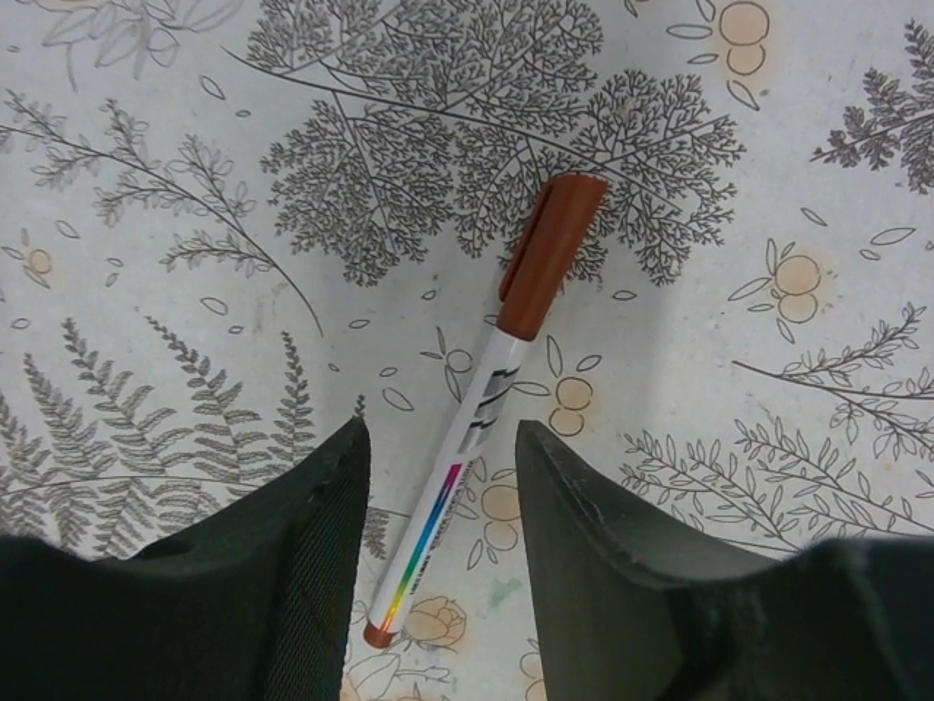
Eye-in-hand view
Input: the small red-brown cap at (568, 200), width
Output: about 0.014 m
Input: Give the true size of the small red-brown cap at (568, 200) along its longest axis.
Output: about 0.041 m
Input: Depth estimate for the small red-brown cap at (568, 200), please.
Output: about 0.149 m
